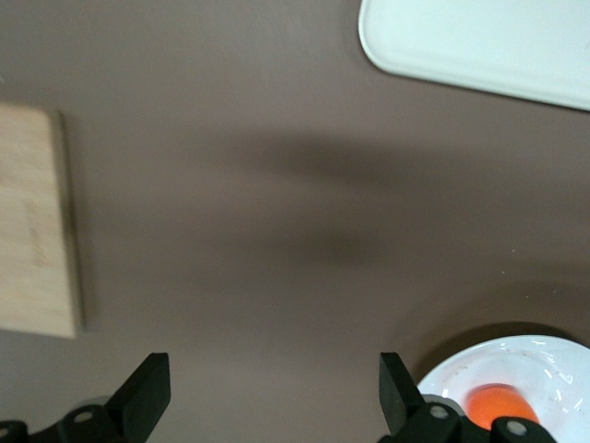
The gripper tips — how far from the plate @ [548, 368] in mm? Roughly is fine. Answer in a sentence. I estimate 367 mm.
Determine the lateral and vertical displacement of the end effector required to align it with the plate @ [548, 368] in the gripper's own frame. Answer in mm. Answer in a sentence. It's 280 mm right and 111 mm down.
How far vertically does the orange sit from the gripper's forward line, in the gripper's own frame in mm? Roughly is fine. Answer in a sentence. It's 149 mm down.
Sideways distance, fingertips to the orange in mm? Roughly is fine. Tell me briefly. 220 mm right or so.
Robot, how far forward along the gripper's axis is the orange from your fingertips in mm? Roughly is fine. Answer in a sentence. I'd say 209 mm.
